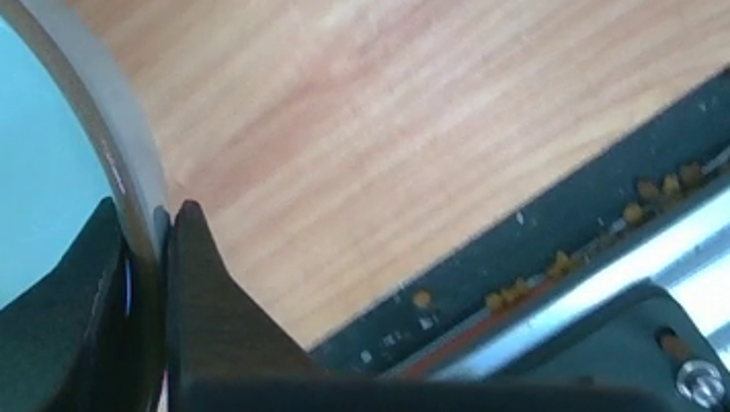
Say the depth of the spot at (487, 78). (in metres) About 0.288 metres.
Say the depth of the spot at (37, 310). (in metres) About 0.091 metres.
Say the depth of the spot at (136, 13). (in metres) About 0.266 metres.
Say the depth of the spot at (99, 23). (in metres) About 0.265 metres.
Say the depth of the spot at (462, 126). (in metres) About 0.292 metres.
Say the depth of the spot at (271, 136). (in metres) About 0.285 metres.
